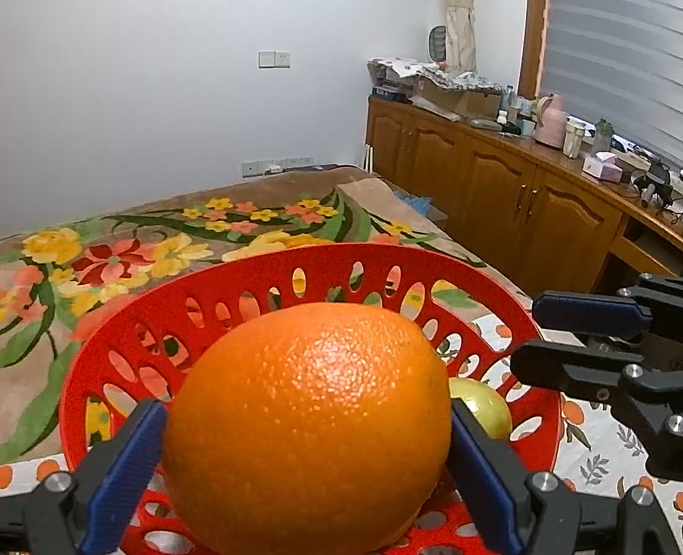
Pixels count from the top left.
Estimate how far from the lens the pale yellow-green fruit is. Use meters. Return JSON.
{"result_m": 0.167}
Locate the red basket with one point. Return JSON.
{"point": [245, 290]}
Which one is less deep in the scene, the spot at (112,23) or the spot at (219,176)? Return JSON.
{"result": "spot at (112,23)"}
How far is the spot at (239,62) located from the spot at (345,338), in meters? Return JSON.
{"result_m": 1.944}
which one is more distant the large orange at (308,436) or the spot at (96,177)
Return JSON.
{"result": "spot at (96,177)"}
